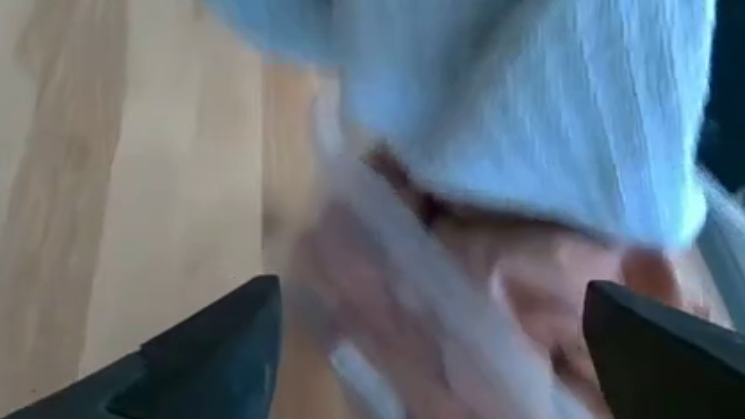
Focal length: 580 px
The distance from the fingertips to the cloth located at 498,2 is 8.0 cm.
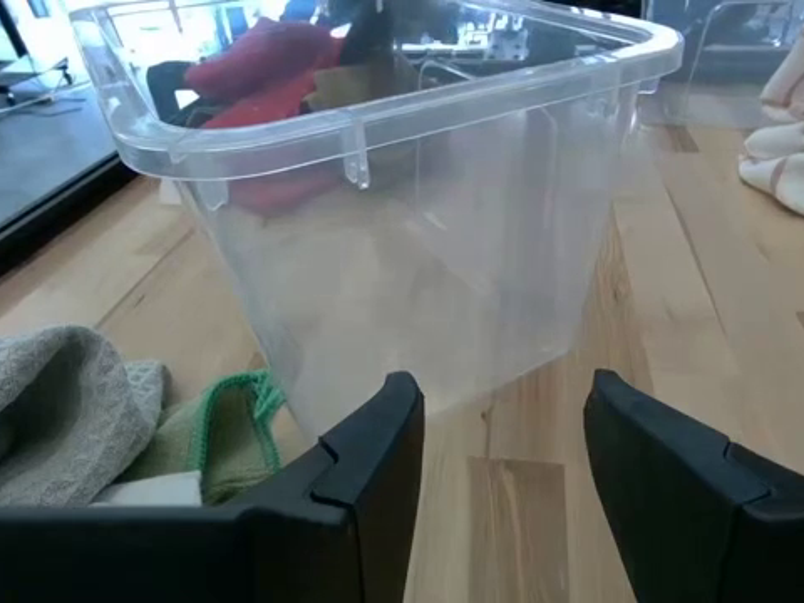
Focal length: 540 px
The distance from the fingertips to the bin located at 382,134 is 7.3 cm.
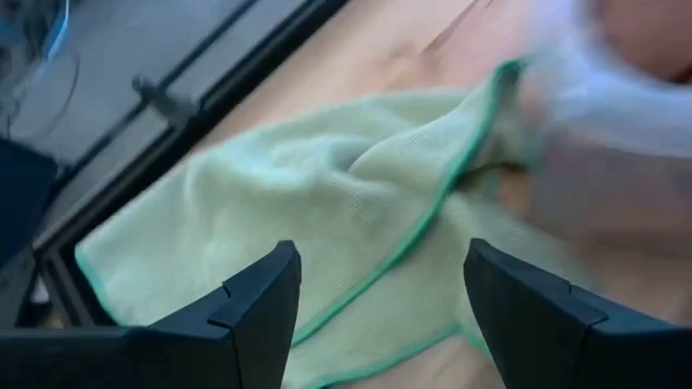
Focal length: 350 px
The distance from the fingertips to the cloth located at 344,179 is 12.9 cm.
